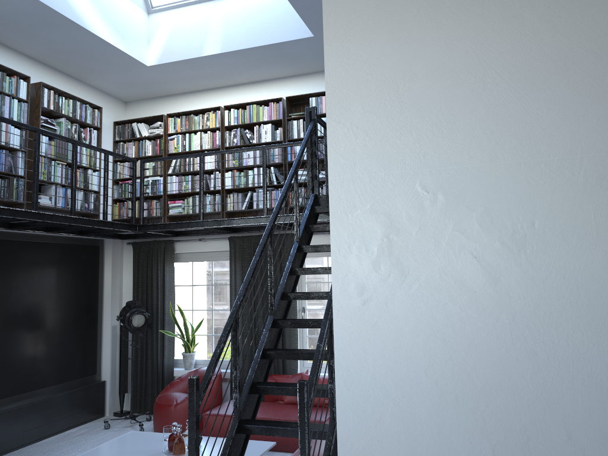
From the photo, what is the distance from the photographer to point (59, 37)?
5832 millimetres

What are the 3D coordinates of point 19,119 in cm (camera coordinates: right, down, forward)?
(-314, -97, 581)

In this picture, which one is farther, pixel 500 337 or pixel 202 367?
pixel 202 367

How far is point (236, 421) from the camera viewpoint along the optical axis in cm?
293

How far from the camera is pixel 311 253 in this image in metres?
6.91

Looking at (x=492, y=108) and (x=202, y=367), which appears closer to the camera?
(x=492, y=108)

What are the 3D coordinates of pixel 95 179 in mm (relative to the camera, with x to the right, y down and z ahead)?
(-2728, -357, 6876)

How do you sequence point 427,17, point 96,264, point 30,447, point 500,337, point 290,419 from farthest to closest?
point 96,264, point 30,447, point 290,419, point 427,17, point 500,337

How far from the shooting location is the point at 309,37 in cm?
600

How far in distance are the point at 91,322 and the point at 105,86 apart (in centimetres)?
326

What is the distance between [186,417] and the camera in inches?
239

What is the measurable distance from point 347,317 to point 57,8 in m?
4.92

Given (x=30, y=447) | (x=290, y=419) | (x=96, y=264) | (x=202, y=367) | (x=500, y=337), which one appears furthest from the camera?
(x=96, y=264)

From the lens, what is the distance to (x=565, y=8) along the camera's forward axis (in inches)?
69.3

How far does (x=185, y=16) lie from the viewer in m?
6.59

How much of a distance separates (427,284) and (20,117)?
5.50 metres

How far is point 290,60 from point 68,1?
2.58 m

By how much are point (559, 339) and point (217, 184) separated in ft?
19.0

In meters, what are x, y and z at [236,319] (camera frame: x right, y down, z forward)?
(-0.39, 0.65, 3.01)

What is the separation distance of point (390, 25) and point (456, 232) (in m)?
0.80

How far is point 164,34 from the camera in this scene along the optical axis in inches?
262

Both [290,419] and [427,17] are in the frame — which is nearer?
[427,17]

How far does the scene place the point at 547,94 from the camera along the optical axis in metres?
1.75
